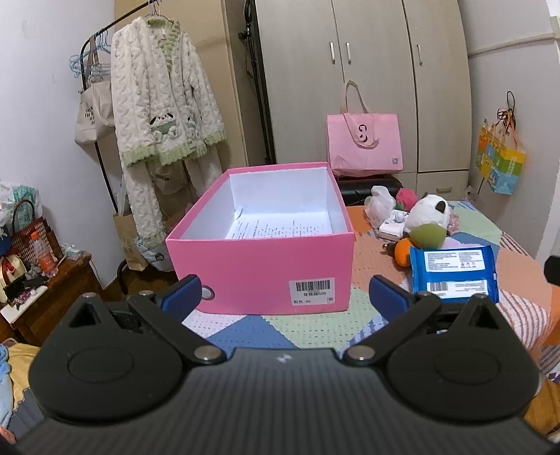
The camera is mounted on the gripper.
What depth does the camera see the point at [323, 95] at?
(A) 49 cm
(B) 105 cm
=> B
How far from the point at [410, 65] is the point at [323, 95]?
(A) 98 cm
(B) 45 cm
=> B
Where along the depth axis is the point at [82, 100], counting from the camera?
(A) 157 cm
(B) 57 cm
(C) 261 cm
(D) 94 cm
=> D
